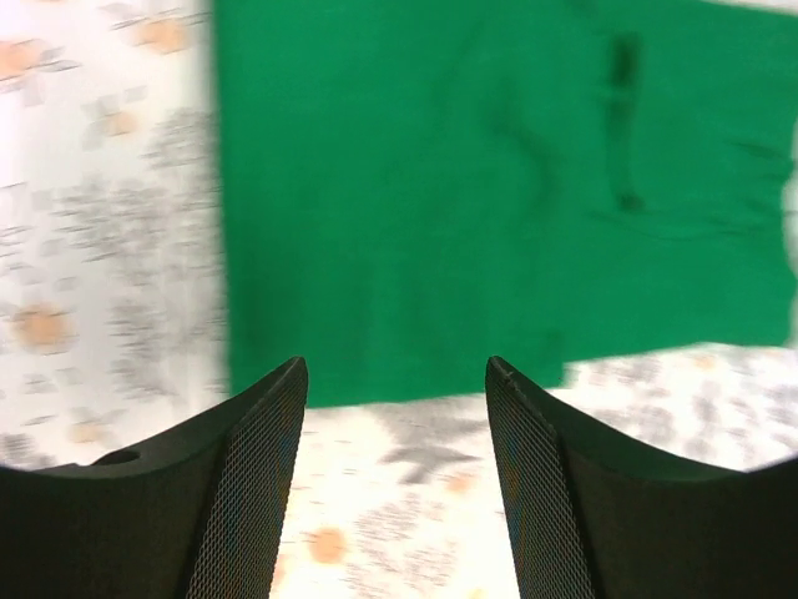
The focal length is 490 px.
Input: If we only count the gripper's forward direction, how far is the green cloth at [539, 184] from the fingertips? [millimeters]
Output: 147
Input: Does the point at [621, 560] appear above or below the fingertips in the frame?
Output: below
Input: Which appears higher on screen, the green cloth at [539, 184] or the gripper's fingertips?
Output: the green cloth at [539, 184]
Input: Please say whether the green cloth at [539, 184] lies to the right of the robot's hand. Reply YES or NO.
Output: YES
